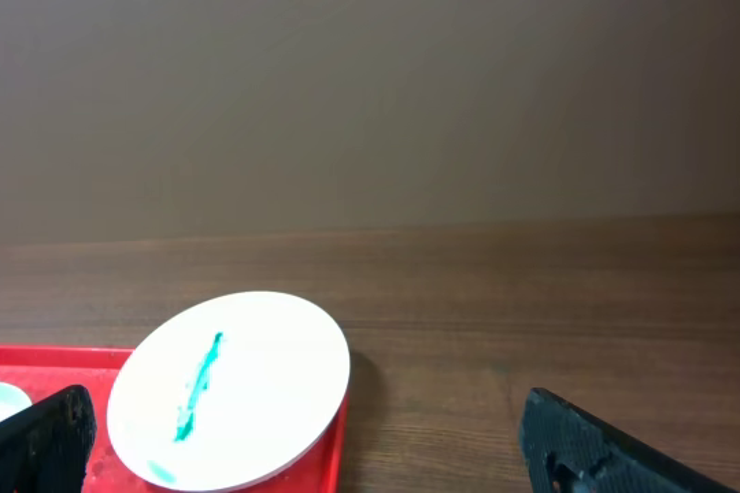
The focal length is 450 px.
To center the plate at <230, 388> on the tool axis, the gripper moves 6.1 centimeters left and 17.6 centimeters down.
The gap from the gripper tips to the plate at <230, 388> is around 27.1 centimeters.
